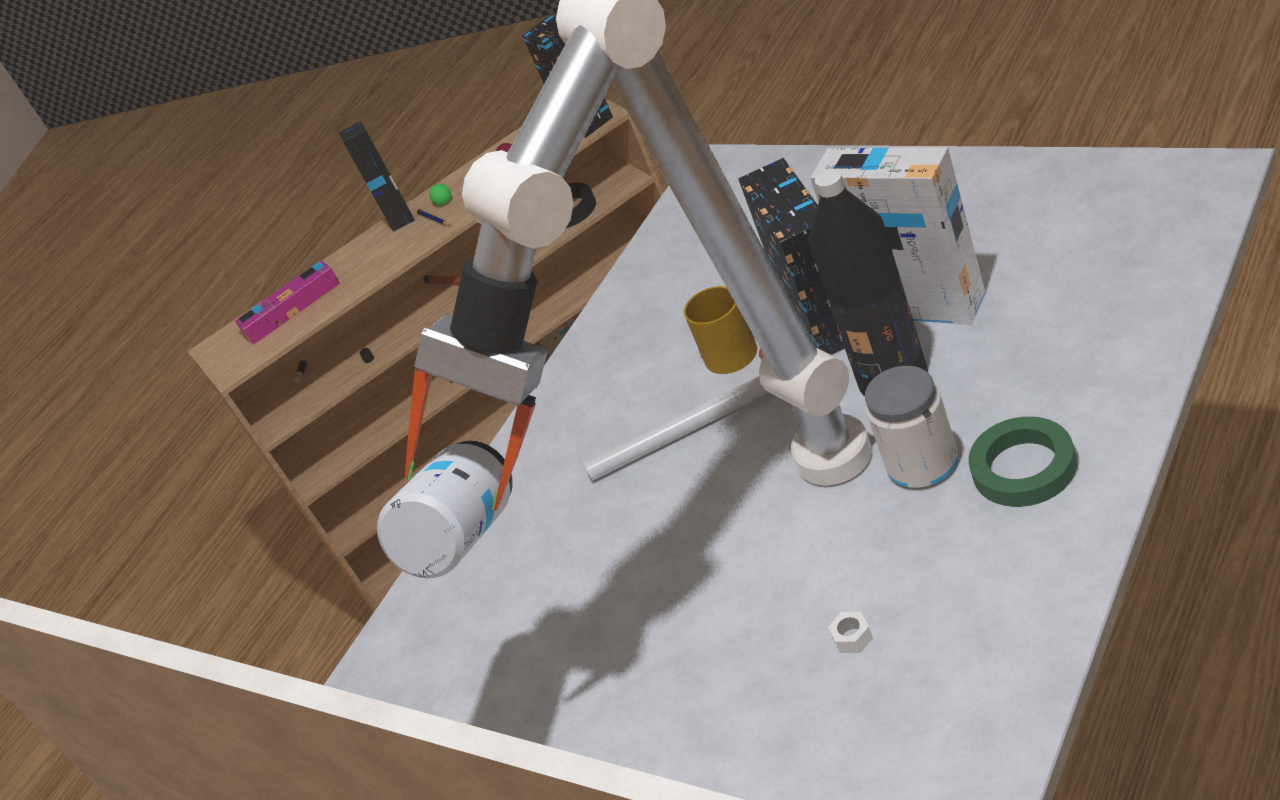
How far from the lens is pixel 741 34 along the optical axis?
176.92 inches

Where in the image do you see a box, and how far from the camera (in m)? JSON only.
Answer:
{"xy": [789, 245], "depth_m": 1.882}

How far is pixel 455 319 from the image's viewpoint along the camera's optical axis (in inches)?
56.35

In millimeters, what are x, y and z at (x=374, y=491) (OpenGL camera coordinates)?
(-521, -180, -3066)

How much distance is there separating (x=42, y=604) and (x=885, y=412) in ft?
8.62

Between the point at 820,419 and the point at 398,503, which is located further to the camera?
the point at 820,419

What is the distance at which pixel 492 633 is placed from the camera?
184.8cm

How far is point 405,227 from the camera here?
113.04 inches

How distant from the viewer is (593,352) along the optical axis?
2.17m

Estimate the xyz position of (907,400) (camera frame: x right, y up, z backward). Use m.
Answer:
(0.293, -0.001, -1.713)

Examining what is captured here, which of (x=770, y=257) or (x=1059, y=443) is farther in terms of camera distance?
(x=770, y=257)

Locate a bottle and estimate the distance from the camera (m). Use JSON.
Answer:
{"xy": [862, 283], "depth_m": 1.779}

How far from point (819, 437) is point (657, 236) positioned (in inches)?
24.37

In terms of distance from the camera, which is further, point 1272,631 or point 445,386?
point 445,386

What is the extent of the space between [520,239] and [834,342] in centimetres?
71.3

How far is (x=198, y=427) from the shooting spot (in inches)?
157.14

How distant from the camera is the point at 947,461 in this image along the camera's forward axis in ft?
5.79

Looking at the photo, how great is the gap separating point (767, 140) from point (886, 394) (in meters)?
2.41

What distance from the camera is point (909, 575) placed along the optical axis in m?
1.70
